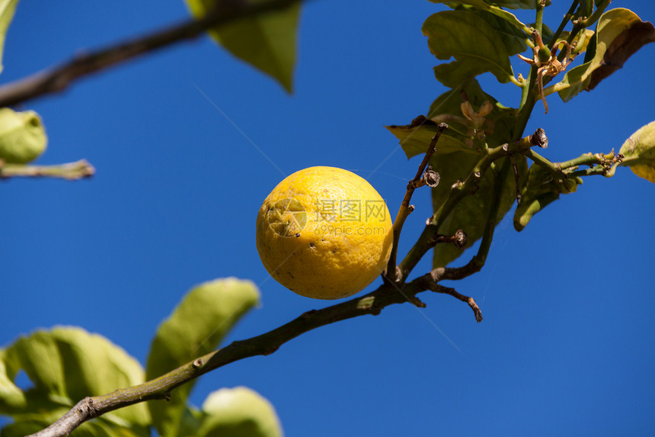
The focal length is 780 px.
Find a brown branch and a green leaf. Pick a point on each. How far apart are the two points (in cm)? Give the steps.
Brown branch: at (407, 208), depth ≈ 36.4 cm
Green leaf: at (458, 123), depth ≈ 41.6 cm
Gap across the image ≈ 5.6 cm
Depth gap = 41.6 - 36.4 = 5.2 cm
Straight-line distance = √(gap across the image² + depth gap²) = √(5.6² + 5.2²) = 7.6 cm
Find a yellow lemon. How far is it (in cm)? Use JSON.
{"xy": [324, 232], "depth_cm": 35.8}
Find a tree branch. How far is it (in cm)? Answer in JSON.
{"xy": [259, 348], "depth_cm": 35.6}
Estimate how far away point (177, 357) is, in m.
0.403
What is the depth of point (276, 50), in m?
0.221
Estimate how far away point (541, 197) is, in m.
0.402
